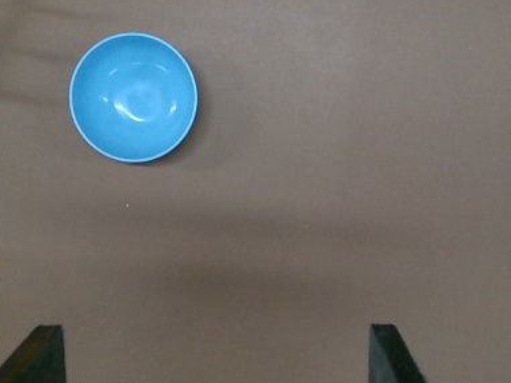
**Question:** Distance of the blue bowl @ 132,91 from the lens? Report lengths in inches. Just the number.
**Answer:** 22.7

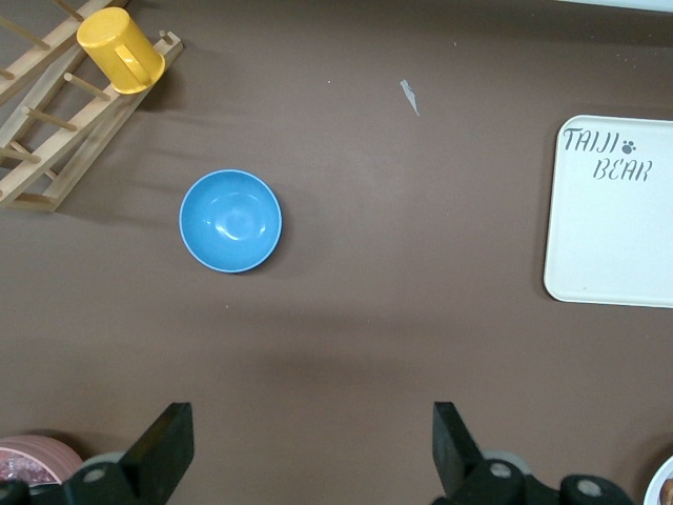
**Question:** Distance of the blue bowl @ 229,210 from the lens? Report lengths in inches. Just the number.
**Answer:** 22.4

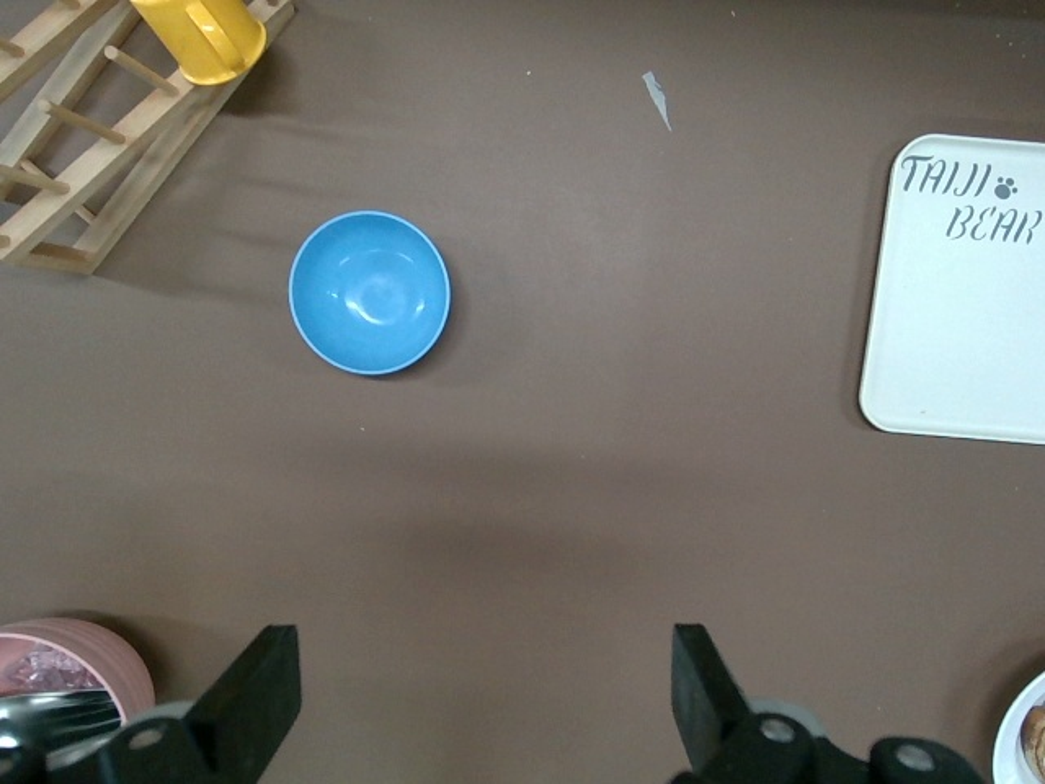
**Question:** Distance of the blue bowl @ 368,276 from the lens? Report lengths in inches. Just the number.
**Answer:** 22.0

